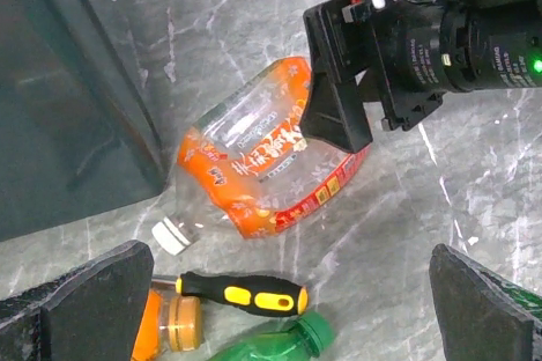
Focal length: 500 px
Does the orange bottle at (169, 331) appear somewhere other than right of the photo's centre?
yes

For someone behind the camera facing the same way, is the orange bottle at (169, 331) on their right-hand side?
no

